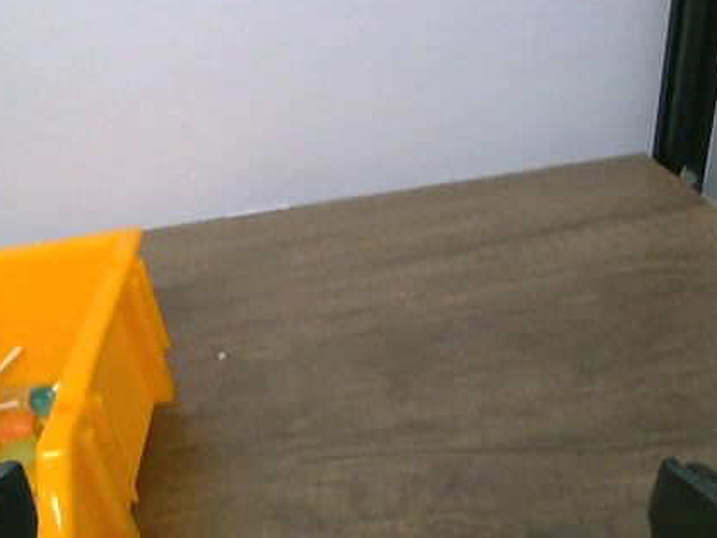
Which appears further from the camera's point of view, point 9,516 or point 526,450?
point 526,450

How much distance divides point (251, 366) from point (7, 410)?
0.118m

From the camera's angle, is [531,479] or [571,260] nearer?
[531,479]

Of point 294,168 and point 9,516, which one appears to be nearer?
point 9,516

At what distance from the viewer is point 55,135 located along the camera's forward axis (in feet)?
1.558

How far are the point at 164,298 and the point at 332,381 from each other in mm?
139

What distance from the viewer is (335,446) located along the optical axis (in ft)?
0.919

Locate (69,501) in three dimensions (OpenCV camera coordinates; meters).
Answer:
(-0.082, 0.066, 0.184)

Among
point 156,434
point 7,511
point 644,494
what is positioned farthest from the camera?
point 156,434

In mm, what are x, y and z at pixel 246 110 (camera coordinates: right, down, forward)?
(-82, -116, 484)

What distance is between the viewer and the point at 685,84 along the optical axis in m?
0.486

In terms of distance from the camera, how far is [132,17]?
17.36 inches

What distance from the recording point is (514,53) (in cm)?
48.8

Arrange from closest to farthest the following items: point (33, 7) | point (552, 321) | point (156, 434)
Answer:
point (156, 434), point (552, 321), point (33, 7)

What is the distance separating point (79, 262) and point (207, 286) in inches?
4.42

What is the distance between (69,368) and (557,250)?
0.282 m

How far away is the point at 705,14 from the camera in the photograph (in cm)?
45.9

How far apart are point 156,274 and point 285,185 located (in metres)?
0.137

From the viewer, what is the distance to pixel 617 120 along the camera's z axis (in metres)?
0.524

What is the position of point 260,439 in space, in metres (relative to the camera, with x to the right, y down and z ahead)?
(-0.043, 0.074, 0.288)

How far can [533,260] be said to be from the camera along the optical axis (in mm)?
390

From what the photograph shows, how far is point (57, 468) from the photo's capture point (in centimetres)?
18.5

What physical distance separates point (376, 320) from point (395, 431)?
0.083m
